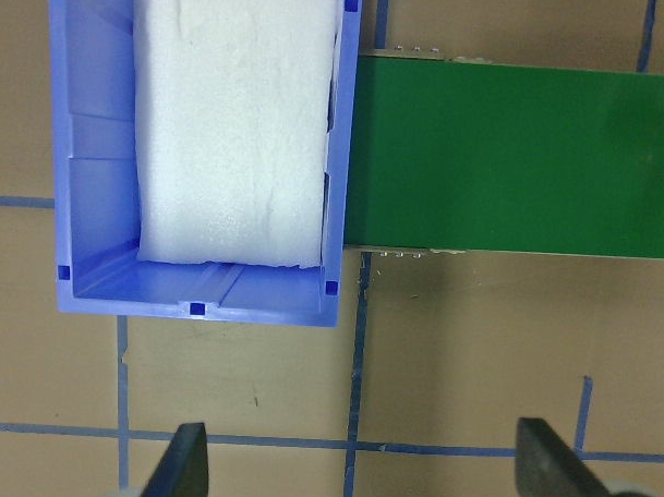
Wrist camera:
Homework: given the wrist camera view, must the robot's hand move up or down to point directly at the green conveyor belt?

Up

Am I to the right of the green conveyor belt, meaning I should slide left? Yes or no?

No

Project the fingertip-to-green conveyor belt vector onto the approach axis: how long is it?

264mm

